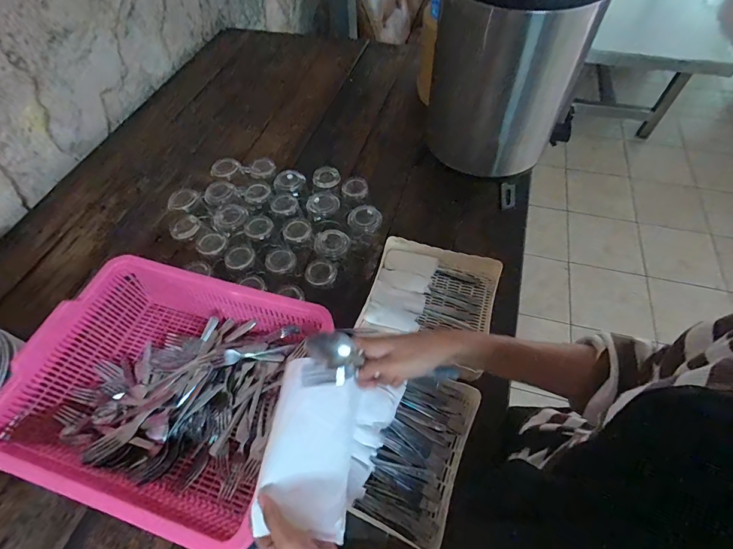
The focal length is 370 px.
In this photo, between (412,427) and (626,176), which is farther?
(626,176)

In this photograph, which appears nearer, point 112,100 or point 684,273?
point 112,100

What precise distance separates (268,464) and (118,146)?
1009 millimetres

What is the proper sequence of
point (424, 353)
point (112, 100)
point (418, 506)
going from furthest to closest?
point (112, 100) → point (418, 506) → point (424, 353)

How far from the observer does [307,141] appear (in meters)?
0.968

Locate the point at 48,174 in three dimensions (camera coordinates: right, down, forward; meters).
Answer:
(-0.768, -0.242, 0.887)

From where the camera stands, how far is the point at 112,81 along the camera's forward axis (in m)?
0.968

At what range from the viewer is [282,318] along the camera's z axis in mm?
576

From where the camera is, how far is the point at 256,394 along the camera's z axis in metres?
0.556

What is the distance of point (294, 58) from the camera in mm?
1132

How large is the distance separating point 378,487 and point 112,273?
518 mm

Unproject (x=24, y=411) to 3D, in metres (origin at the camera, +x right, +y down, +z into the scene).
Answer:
(-0.467, 0.188, 0.502)

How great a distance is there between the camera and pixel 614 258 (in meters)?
1.491

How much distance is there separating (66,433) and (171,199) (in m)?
0.421

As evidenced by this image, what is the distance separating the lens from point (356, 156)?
0.934m

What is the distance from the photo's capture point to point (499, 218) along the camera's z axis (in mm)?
749

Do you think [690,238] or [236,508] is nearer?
[236,508]

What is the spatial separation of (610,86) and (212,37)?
1.636 meters

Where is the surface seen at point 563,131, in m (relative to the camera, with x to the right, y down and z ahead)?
(0.382, -0.279, 0.714)

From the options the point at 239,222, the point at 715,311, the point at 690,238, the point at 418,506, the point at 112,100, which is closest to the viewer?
the point at 418,506

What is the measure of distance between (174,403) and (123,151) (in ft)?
2.585

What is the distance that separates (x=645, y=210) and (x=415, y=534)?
1.688 meters

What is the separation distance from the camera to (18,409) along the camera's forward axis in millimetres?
496
